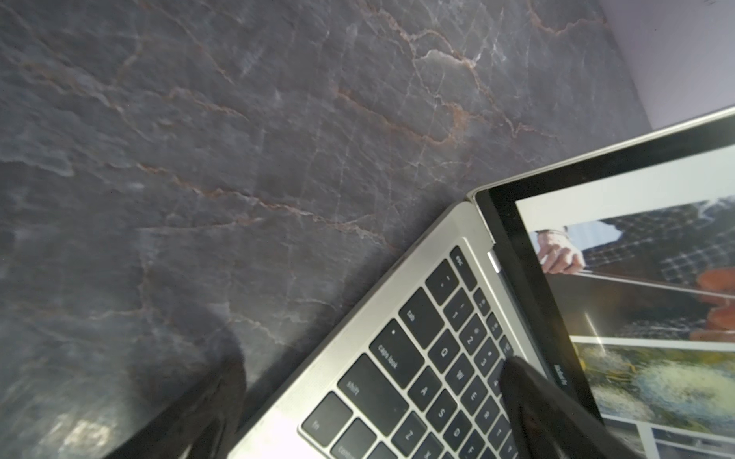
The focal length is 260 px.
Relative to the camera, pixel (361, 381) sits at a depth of 11.4 centimetres.
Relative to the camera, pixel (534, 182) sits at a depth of 11.9 centimetres.
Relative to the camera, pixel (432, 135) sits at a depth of 13.0 centimetres.
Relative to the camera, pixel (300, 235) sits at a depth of 10.5 centimetres.
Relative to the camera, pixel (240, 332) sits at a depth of 9.8 centimetres.
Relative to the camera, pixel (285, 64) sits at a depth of 9.7 centimetres.
